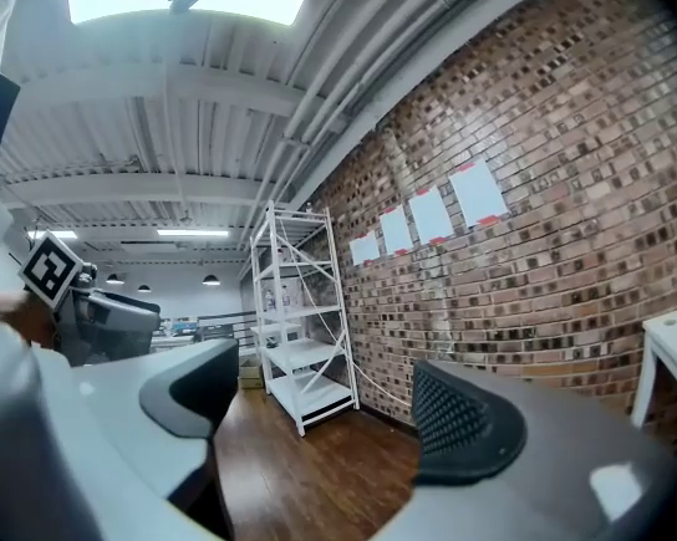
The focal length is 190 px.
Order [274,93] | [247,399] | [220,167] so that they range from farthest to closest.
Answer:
[220,167]
[247,399]
[274,93]

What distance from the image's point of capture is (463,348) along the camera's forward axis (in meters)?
0.907

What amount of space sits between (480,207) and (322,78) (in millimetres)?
1302

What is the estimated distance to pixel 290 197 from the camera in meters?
2.718

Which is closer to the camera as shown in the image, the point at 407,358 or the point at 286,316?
the point at 407,358

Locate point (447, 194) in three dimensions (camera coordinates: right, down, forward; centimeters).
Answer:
(60.8, -40.5, 92.6)

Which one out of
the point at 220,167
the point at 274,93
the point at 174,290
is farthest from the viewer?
the point at 174,290

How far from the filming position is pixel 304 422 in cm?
131.7

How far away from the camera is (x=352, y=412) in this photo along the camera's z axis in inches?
61.91

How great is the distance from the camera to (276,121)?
1590 mm

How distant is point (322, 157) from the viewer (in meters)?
1.917

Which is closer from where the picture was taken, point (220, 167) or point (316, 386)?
point (316, 386)

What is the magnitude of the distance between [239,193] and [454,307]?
110.61 inches

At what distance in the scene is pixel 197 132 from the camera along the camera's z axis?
55.03 inches

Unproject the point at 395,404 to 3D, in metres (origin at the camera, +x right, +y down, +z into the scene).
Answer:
(0.447, 1.031, 1.287)

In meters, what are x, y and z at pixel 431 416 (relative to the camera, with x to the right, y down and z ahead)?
(0.047, 0.072, 0.078)

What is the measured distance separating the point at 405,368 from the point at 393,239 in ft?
2.940

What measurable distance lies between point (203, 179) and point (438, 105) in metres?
2.804

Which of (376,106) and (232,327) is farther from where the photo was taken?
(232,327)

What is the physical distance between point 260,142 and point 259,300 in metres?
2.022

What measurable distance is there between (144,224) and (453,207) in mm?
5082

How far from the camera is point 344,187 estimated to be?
165.8cm

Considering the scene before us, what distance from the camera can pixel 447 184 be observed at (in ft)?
3.006
